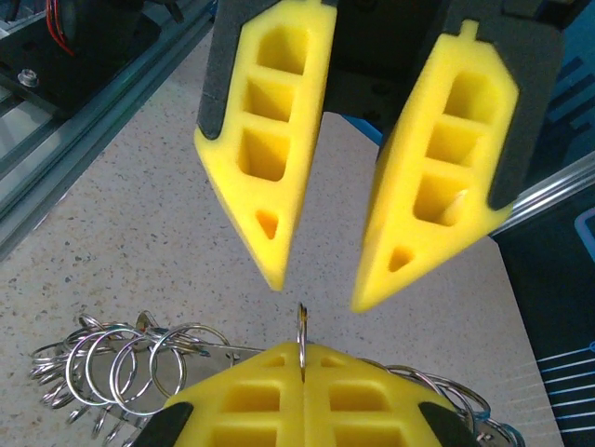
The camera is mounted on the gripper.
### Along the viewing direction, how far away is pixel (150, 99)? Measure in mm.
about 366 millimeters

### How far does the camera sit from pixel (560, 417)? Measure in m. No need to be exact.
about 0.56 meters

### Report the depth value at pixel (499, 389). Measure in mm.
about 492 millimeters

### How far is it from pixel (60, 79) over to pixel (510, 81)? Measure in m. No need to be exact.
about 0.34 meters

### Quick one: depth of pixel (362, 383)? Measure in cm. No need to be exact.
about 7 centimeters

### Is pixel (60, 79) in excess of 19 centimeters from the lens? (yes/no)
yes

